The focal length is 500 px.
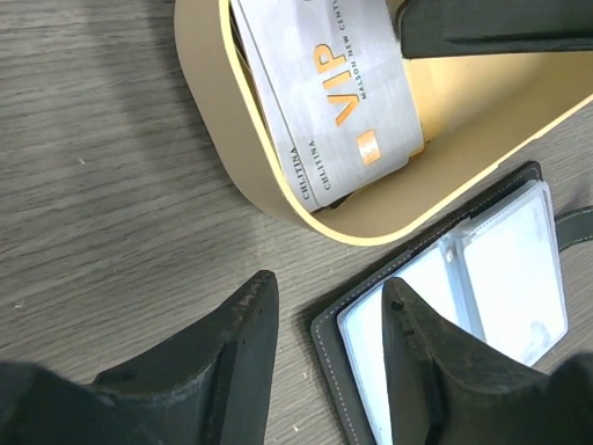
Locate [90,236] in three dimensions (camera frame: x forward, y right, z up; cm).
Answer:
(14.9, -5.9, -0.4)

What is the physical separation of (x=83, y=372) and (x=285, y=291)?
7.0cm

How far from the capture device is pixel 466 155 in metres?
0.183

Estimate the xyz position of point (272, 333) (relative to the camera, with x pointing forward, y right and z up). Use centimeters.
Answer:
(13.3, -0.6, -2.9)

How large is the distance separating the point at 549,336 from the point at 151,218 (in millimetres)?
217

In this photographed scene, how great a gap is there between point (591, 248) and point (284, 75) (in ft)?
0.812

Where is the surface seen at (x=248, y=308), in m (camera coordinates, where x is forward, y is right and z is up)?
(0.111, -0.010, -0.019)

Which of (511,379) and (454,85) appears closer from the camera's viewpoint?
(511,379)

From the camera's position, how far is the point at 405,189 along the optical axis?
0.177m

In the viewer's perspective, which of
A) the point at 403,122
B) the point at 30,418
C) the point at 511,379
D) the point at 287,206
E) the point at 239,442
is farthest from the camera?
the point at 403,122

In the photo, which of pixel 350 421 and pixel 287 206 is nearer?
pixel 287 206

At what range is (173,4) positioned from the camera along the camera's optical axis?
15.0cm

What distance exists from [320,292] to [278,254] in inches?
1.01

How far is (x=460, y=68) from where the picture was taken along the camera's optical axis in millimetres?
202

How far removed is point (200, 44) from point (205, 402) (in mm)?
93

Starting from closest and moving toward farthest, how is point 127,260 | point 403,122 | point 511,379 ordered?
point 511,379 < point 127,260 < point 403,122

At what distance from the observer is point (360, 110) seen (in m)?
0.173

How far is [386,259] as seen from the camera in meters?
0.210

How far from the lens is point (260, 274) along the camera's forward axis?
14.4cm

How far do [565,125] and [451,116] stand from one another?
0.105 m

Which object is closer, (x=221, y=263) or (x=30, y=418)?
(x=30, y=418)

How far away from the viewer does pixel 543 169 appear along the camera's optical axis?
0.261 m

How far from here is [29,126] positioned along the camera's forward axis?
0.136m
